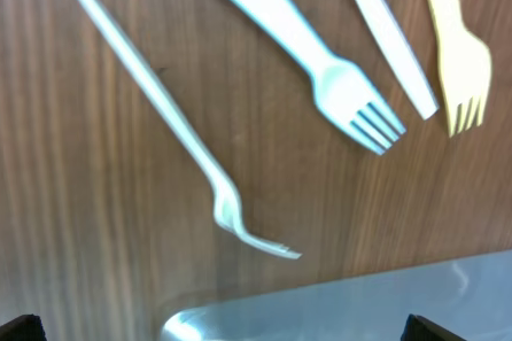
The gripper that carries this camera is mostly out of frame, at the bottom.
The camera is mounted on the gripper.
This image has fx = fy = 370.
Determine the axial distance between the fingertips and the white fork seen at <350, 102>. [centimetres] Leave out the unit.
12.2
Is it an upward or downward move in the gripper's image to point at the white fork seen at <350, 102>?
up
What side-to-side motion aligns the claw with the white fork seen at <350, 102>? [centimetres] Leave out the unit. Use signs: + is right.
6.5
